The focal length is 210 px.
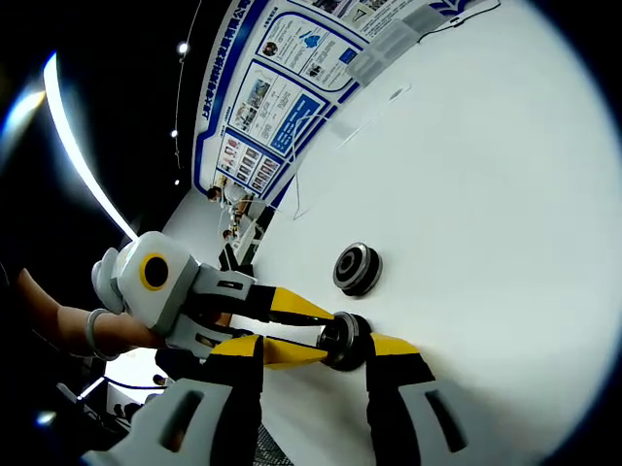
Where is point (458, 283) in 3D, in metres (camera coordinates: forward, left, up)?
(0.093, -0.080, -0.024)

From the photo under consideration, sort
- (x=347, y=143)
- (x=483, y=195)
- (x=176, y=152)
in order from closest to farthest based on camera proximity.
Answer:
(x=483, y=195)
(x=347, y=143)
(x=176, y=152)

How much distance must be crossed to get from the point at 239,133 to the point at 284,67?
1.260 meters

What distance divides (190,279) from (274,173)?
10.426 ft

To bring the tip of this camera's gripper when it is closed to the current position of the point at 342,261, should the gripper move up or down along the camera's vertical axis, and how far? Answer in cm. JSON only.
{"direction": "up", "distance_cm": 4.3}

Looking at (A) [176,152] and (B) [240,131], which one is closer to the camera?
(B) [240,131]

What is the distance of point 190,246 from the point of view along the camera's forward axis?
373.9 centimetres

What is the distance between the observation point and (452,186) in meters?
0.127

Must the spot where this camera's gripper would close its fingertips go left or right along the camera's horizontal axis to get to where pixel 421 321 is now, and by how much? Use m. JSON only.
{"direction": "right", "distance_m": 0.058}

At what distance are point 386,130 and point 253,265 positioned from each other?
604 mm

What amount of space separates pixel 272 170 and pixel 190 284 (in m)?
3.147

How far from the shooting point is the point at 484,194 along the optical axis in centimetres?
9.8

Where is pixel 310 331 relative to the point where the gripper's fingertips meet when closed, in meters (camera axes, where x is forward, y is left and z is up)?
(0.070, 0.008, -0.032)

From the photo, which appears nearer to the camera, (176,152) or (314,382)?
(314,382)

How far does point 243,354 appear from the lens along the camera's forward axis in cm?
8.3

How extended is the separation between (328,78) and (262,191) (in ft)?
7.745

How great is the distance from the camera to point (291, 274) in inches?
13.02

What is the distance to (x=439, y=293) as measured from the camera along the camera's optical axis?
0.330ft

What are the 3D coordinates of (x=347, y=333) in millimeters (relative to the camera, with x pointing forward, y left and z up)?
(123, -21, -61)

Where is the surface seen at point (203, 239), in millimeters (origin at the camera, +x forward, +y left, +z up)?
(3895, 2347, 17)

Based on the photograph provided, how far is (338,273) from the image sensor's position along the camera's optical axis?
0.172 meters

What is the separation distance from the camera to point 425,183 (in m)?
0.158

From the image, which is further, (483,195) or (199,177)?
(199,177)

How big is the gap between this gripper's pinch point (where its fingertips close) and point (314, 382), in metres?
0.063

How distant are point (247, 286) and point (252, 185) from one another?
11.994 ft

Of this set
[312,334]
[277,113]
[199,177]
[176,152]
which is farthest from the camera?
[199,177]

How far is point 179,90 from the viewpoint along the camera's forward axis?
1.761 metres
